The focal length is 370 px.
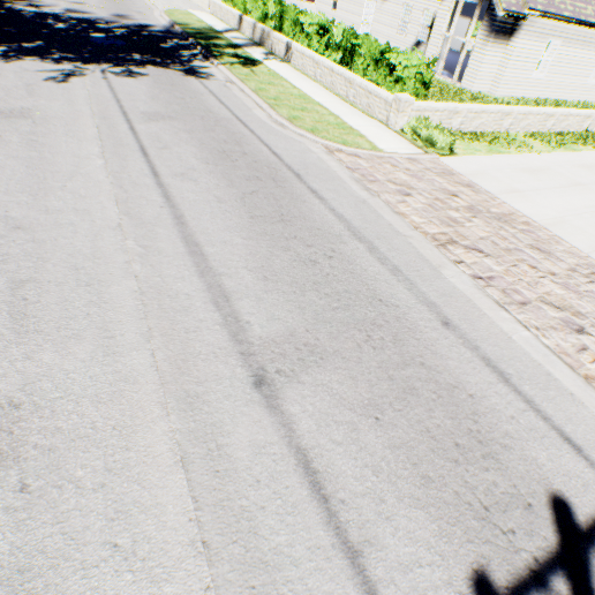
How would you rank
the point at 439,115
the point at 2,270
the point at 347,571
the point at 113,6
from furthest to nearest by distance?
the point at 113,6, the point at 439,115, the point at 2,270, the point at 347,571

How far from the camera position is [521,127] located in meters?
13.3

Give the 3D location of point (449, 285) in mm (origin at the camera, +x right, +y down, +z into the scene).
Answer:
(2374, -180, 5590)

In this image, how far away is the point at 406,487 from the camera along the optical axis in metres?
3.19

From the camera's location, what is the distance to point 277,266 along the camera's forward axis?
5.45 meters

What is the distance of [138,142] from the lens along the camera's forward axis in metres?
8.16

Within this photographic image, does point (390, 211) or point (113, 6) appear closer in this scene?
point (390, 211)

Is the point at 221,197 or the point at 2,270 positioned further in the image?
the point at 221,197

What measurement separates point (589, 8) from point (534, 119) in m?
10.4

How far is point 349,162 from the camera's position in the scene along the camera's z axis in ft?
29.2

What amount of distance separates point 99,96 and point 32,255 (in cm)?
694

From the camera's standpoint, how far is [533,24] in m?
16.6

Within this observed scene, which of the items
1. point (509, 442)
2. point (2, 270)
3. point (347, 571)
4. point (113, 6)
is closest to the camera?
point (347, 571)

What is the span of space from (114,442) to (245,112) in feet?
32.4

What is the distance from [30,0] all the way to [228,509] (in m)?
25.0

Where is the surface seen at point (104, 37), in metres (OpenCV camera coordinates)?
(-7.32, -9.92, 15.20)

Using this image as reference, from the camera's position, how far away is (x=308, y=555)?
108 inches

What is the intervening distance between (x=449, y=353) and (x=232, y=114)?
9.00 m

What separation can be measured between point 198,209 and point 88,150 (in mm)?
2955

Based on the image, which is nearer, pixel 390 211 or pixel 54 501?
pixel 54 501

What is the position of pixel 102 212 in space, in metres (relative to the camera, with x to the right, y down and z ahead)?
(-2.98, -1.29, 5.99)

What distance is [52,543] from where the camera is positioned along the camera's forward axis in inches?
106

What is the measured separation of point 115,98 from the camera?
33.0 ft
